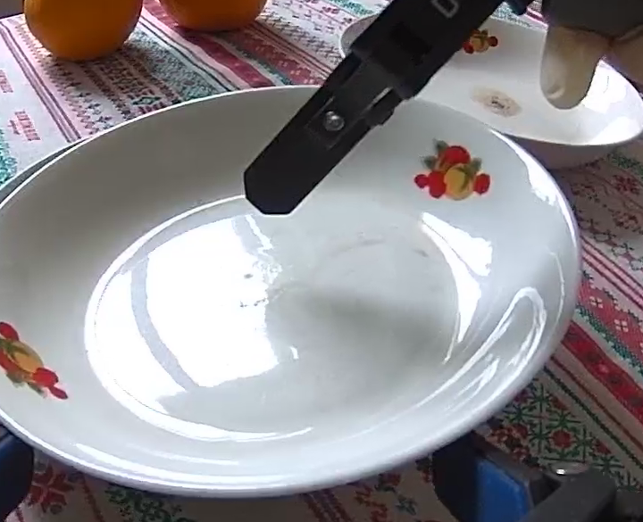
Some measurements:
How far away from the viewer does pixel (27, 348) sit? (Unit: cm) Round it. 16
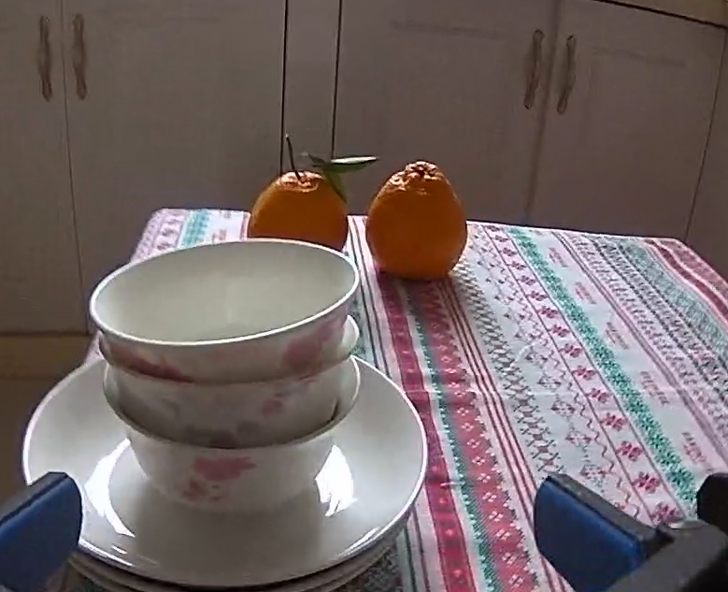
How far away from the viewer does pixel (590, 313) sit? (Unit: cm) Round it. 55
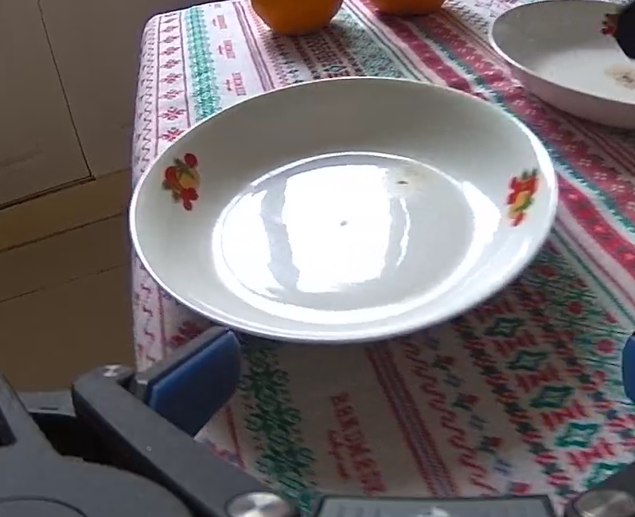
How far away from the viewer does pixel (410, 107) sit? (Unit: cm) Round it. 30
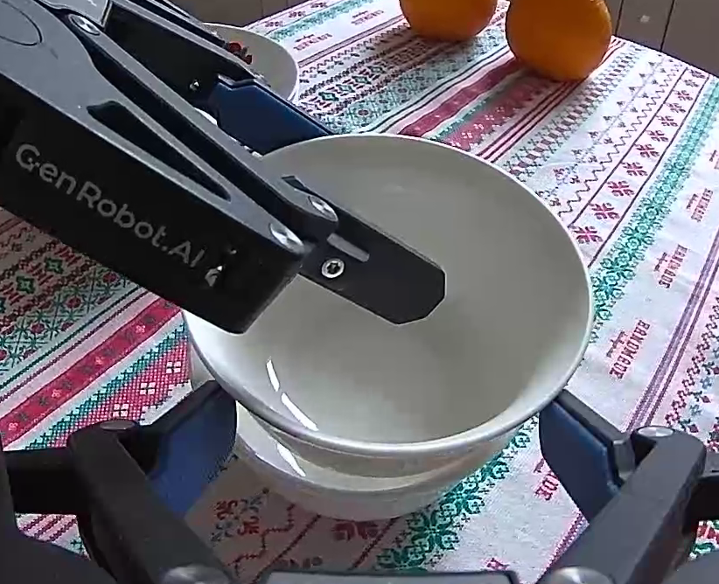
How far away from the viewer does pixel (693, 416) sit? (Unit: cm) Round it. 25
